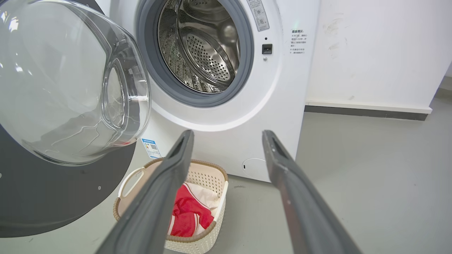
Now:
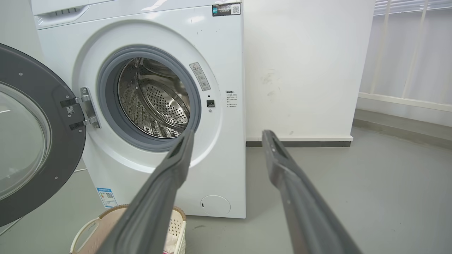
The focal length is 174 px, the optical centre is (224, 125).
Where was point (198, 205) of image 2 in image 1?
[240, 166]
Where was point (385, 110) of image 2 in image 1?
out of view
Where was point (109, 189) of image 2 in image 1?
[153, 141]
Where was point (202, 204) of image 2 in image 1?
[243, 166]
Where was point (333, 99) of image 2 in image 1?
[418, 58]
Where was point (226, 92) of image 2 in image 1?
[292, 32]
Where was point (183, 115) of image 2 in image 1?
[225, 71]
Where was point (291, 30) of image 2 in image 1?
out of view
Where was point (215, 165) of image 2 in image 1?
[263, 127]
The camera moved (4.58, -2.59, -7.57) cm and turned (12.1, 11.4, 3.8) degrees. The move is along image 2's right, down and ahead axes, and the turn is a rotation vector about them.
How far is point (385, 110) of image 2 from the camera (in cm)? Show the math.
Same point in image 1: out of view, so can't triangulate
Depth by eye ~ 139.3 cm
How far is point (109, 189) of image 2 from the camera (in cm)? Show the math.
Same point in image 1: (153, 141)
Lens distortion: small
With the camera's turn undone = (153, 141) rotated by (-12.1, -11.4, -3.8) degrees = (106, 190)
Shift in x = 106 - 109 = -3 px, too small to triangulate
Depth by eye ~ 69.1 cm
